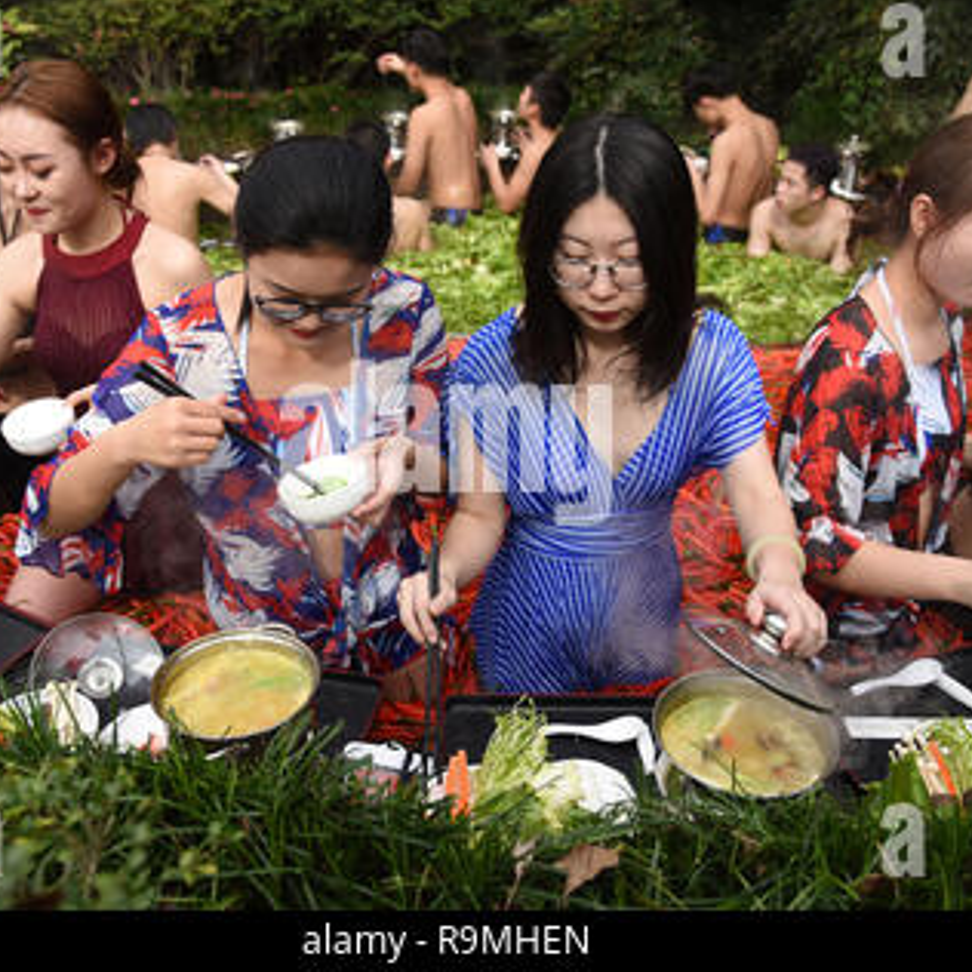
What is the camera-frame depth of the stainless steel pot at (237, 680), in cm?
191.9
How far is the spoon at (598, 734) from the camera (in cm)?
195.3
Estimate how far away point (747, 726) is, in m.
1.76
